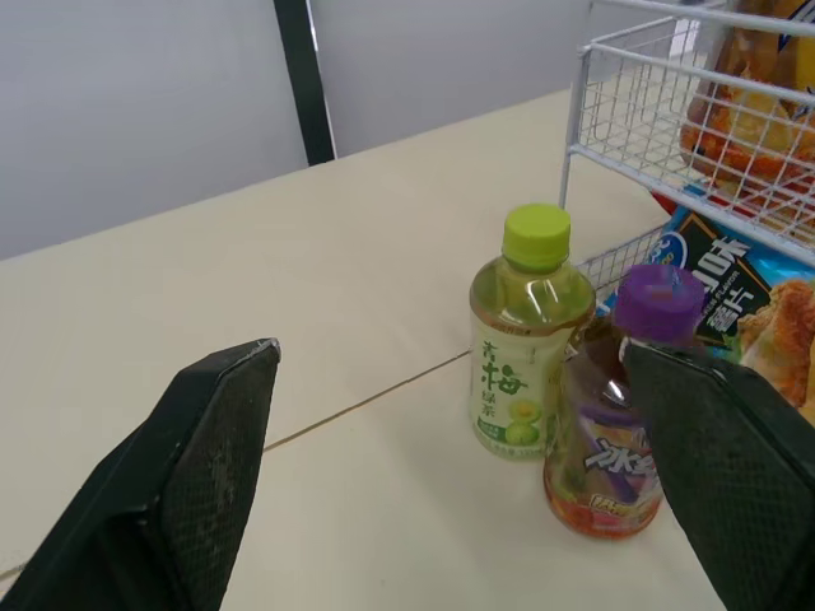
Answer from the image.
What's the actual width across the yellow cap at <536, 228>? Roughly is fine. 3 centimetres
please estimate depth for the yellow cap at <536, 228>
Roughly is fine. 22 centimetres
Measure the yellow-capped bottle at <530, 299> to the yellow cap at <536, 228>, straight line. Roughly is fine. 3 centimetres
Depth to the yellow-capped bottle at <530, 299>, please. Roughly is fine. 23 centimetres
